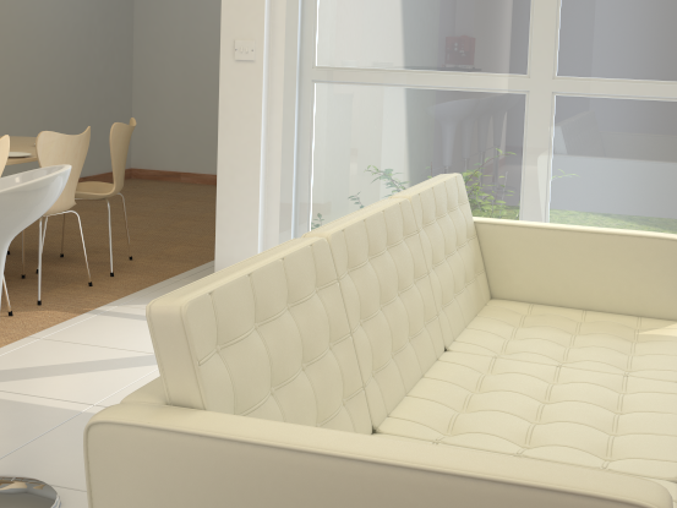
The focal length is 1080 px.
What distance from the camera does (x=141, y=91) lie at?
1067cm

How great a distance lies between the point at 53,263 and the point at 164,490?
5.06 metres

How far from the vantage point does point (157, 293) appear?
601 centimetres

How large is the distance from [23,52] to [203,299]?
7527 millimetres

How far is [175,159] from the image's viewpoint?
35.0ft

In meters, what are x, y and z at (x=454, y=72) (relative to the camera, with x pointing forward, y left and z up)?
(5.58, -0.61, 0.94)

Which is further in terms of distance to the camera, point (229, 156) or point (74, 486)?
point (229, 156)

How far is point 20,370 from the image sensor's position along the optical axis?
4576 mm

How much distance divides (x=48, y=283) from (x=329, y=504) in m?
4.70

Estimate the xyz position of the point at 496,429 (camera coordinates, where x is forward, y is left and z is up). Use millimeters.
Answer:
(2766, -397, -437)

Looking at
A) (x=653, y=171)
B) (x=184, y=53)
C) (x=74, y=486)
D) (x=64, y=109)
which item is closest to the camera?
(x=74, y=486)

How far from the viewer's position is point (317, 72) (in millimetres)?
5815

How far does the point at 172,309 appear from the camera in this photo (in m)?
1.93

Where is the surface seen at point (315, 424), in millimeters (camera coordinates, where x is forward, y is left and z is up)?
(2394, 50, -366)

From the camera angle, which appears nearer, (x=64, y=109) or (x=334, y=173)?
(x=334, y=173)

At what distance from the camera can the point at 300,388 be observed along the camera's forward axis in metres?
2.33

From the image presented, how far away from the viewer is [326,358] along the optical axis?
2499 millimetres

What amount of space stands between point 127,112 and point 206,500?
30.2 feet

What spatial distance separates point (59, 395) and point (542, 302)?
189cm

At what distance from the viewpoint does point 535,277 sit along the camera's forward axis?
13.4 ft

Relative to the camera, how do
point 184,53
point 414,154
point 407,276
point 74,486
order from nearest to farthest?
point 407,276
point 74,486
point 414,154
point 184,53

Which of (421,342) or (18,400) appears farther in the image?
(18,400)

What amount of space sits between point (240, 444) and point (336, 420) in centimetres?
70
